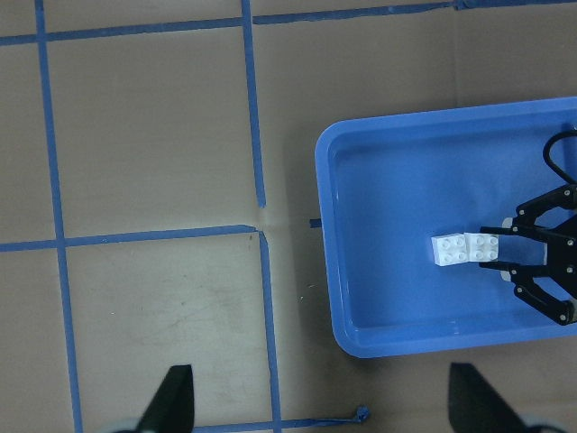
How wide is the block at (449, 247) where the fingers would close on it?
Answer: Around 36 millimeters, I'd say.
